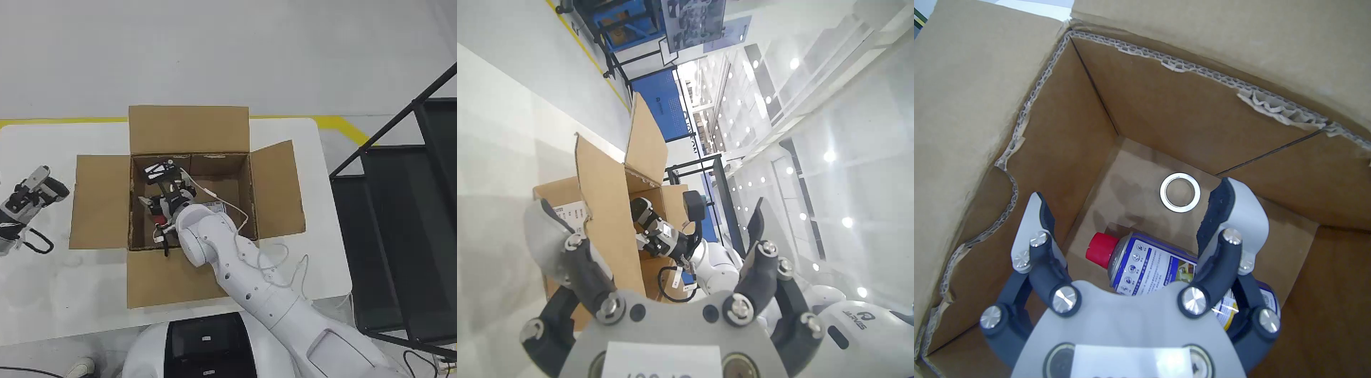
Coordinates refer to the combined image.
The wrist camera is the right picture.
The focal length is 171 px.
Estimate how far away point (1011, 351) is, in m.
0.053
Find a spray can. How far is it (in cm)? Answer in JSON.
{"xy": [1142, 263], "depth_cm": 15.9}
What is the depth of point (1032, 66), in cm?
9.0
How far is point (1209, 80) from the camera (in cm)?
8.2
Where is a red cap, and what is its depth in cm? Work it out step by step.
Location: (1101, 244)
Edges: (1095, 263), (1107, 234)
Size in pixels = √((1107 - 1095)² + (263 - 234)²) = 31 px
Actual size ≈ 3.2 cm
Depth = focal length · actual size / size in pixels = 171 · 3.2 / 31 = 17.7 cm
